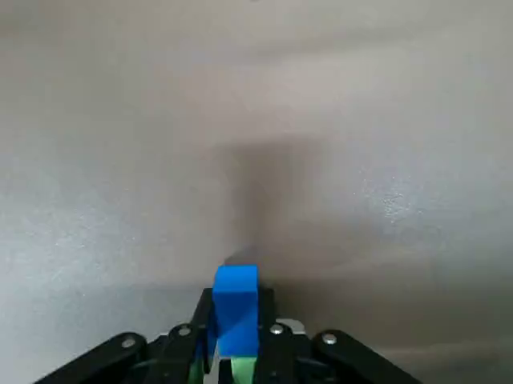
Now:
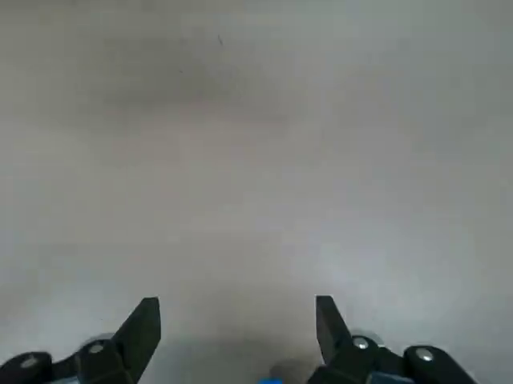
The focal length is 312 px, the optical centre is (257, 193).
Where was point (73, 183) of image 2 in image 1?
out of view
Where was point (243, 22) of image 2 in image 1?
out of view
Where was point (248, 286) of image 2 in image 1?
[161, 95]
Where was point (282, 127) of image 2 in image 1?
out of view
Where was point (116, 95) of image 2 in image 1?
out of view
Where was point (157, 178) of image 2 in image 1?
out of view
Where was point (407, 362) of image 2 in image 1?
on the gripper
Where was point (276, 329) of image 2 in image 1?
[231, 186]
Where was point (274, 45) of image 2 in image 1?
out of view
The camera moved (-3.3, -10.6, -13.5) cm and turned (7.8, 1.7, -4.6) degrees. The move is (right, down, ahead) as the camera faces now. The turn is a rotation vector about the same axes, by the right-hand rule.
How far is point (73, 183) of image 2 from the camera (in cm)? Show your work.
Same point in image 1: out of view, so can't triangulate
Depth: about 25.0 cm
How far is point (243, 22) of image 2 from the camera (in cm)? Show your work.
Same point in image 1: out of view, so can't triangulate
Depth: about 22.4 cm
